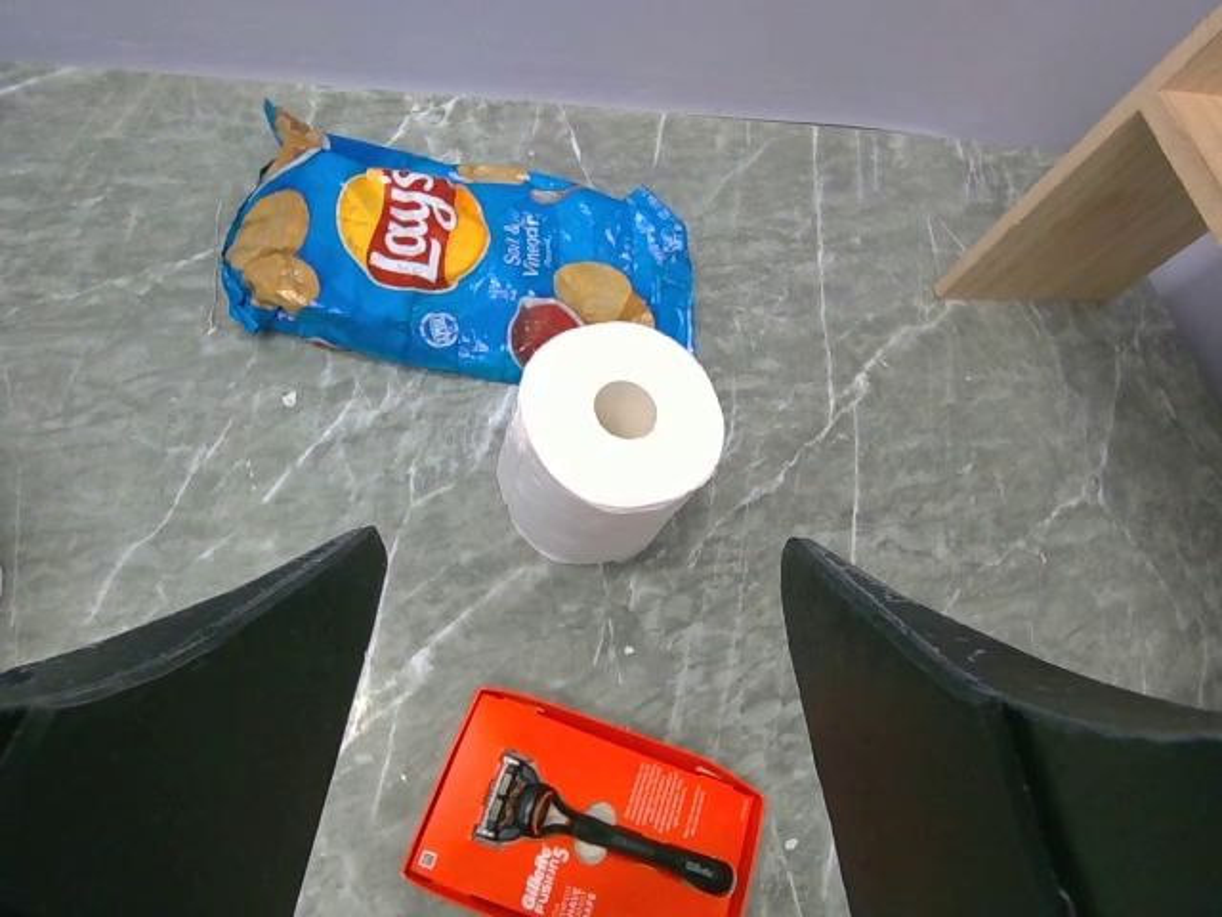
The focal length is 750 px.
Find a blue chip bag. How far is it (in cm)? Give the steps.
Pixel: (375, 249)
Endpoints: (238, 212), (692, 315)
Size in the image = √((692 − 238)² + (315 − 212)²) = 466 px
Physical size ≈ 30.3 cm
Distance from the camera = focal length × physical size / size in the image = 750 × 30.3 / 466 = 48.8 cm
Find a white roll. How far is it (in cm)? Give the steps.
Pixel: (617, 428)
Endpoints: (518, 530), (683, 350)
Size in the image = √((683 − 518)² + (530 − 350)²) = 244 px
Physical size ≈ 14.4 cm
Distance from the camera = focal length × physical size / size in the image = 750 × 14.4 / 244 = 44.3 cm
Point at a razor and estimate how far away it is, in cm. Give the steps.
Pixel: (524, 807)
Endpoints: (490, 793), (735, 885)
Size in the image = √((735 − 490)² + (885 − 793)²) = 262 px
Physical size ≈ 14.1 cm
Distance from the camera = focal length × physical size / size in the image = 750 × 14.1 / 262 = 40.4 cm
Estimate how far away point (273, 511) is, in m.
0.430
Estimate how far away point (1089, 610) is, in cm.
54.2
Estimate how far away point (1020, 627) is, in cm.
52.2
